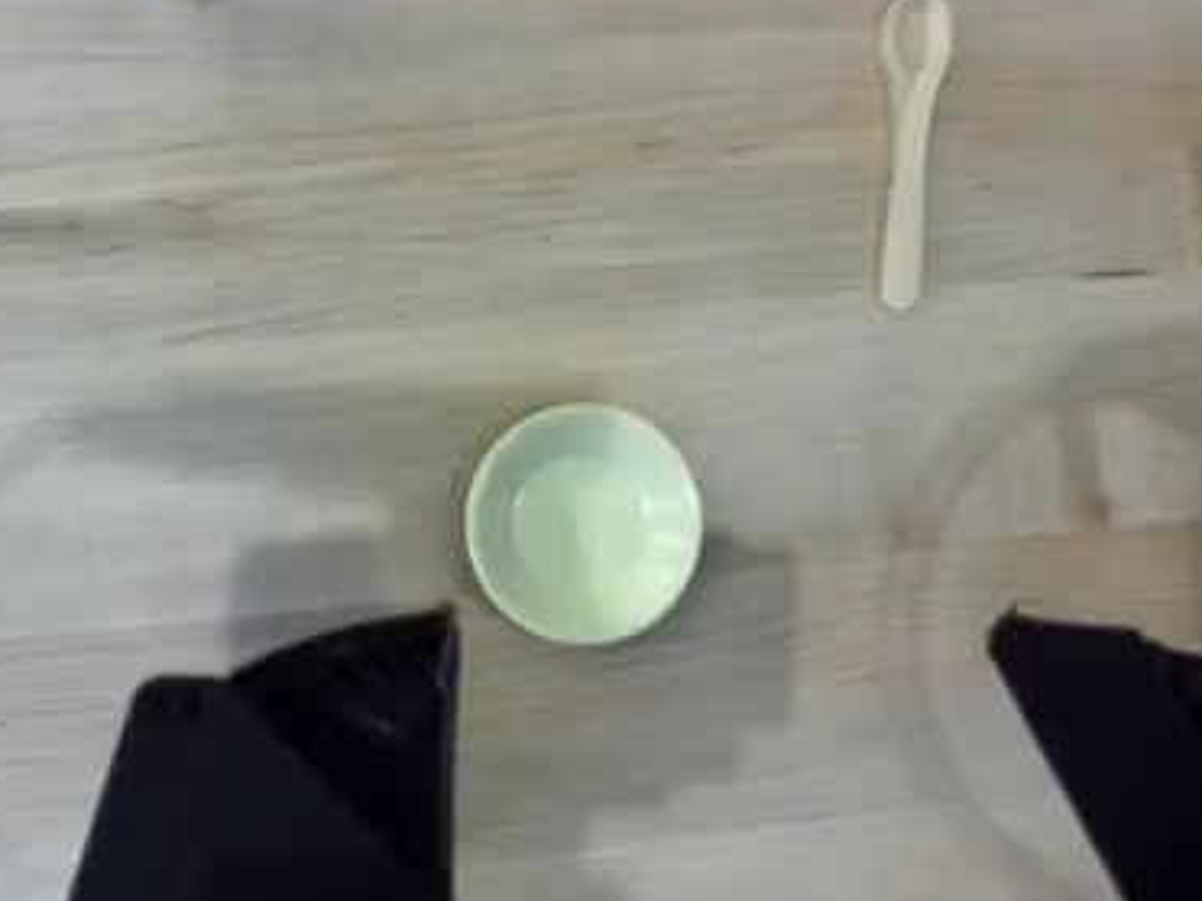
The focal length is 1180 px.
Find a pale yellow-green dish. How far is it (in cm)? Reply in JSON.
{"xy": [584, 507], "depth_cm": 39.8}
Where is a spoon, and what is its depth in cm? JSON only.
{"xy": [915, 79], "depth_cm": 41.1}
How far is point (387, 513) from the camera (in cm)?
39.5
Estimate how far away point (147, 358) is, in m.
0.38
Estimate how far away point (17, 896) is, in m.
0.38
